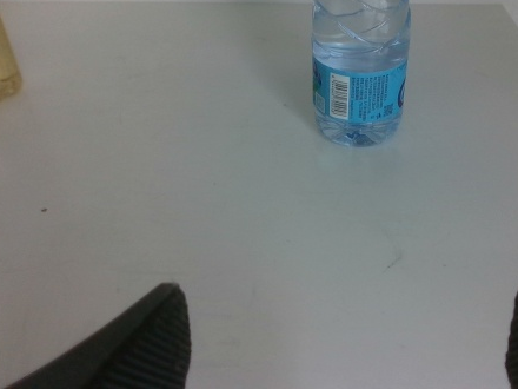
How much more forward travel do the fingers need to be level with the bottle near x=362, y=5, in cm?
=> approximately 23.4 centimetres
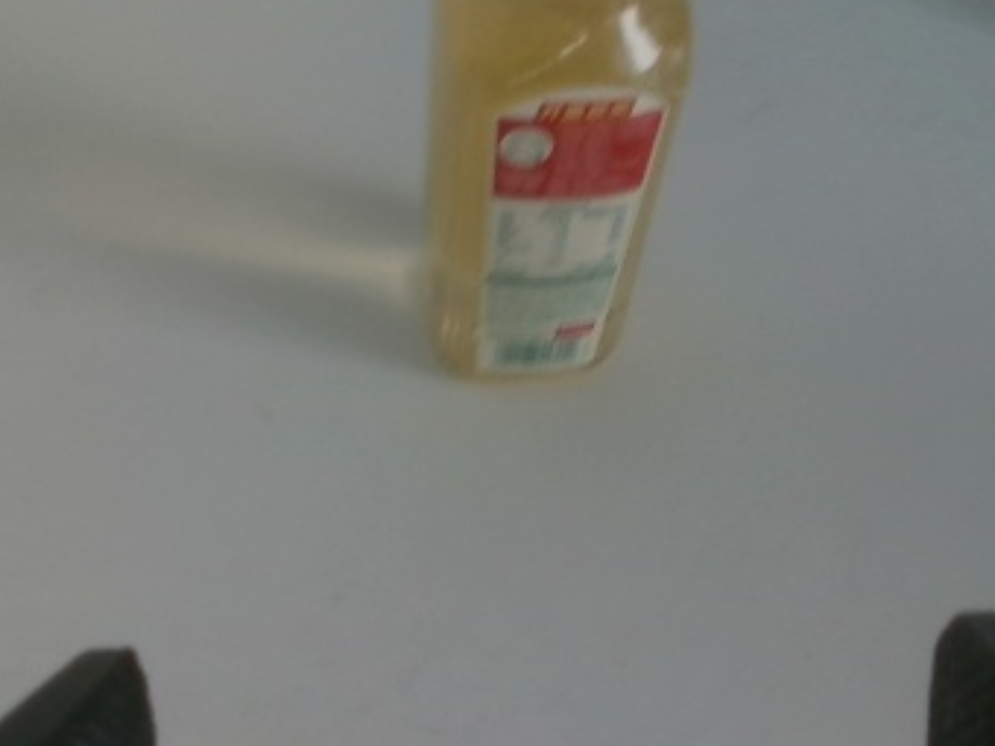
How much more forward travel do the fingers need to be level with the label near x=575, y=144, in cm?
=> approximately 23.6 centimetres
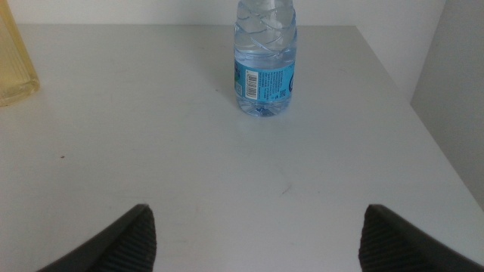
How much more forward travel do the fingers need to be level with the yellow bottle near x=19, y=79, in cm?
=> approximately 30.1 centimetres
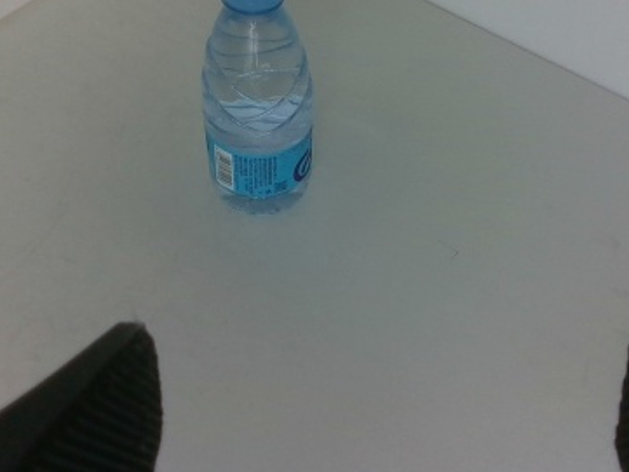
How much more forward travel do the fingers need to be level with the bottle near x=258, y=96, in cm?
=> approximately 31.3 centimetres
